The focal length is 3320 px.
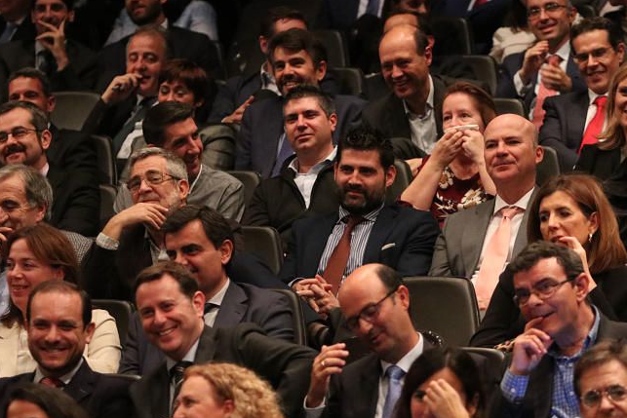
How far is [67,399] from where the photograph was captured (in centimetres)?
769

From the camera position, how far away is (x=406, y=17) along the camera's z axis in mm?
12778

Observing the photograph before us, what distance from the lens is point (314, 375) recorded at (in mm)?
8015

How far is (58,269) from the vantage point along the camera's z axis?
9468 mm

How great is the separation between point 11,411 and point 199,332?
3.56 ft

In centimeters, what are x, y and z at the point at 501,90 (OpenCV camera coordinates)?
(73, -46, 1280)

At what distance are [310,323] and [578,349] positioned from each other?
59.4 inches

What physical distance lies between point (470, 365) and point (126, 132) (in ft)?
18.5

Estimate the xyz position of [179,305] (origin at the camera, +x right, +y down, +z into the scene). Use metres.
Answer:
(-0.34, 0.25, 8.55)

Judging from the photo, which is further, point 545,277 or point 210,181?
point 210,181

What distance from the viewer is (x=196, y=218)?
931 cm

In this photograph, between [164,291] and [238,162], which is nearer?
[164,291]

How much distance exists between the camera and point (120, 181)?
11.9 meters

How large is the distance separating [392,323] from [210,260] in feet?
3.65

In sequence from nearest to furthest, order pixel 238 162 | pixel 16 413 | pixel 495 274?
pixel 16 413, pixel 495 274, pixel 238 162

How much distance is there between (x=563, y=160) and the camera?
1089 cm

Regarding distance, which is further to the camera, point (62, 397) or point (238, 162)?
point (238, 162)

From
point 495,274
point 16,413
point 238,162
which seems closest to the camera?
point 16,413

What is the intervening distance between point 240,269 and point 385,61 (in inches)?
98.1

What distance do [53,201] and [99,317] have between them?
186cm

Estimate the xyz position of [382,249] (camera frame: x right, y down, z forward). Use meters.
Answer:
(0.21, 0.12, 9.92)

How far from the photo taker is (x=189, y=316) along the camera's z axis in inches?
337

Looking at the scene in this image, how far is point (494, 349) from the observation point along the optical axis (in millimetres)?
8301
